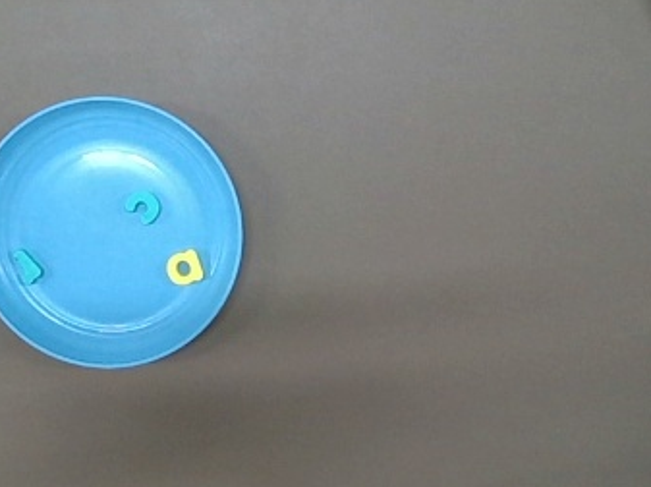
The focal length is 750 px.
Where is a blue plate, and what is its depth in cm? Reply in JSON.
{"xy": [107, 209], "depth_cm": 55.9}
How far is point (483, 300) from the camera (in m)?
0.576
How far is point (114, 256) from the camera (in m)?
0.563
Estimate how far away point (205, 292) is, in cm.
55.9
